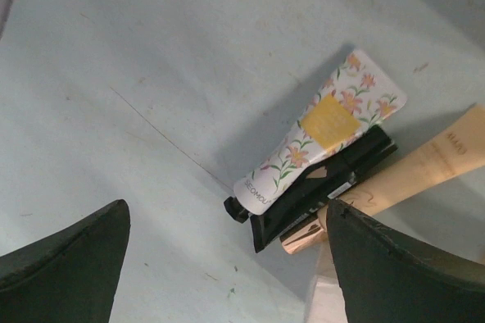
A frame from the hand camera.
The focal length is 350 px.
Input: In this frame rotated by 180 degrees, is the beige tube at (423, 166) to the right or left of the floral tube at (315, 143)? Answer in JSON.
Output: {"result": "left"}
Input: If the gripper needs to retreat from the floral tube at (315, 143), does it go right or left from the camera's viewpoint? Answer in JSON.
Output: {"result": "left"}
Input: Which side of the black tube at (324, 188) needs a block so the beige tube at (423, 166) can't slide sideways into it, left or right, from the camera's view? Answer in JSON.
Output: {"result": "right"}
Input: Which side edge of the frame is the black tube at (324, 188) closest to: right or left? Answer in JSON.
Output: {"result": "right"}
